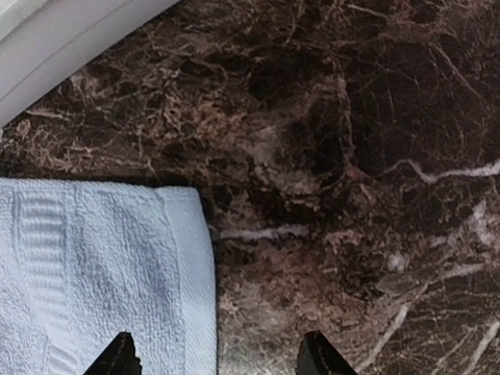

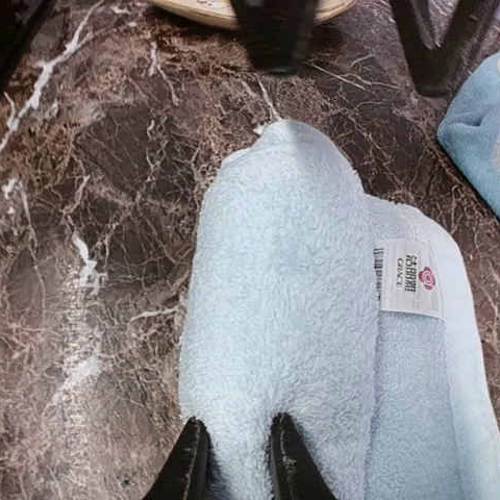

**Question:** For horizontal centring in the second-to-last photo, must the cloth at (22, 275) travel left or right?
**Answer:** right

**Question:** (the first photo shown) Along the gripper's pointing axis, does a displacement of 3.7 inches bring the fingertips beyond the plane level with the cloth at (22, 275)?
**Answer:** yes

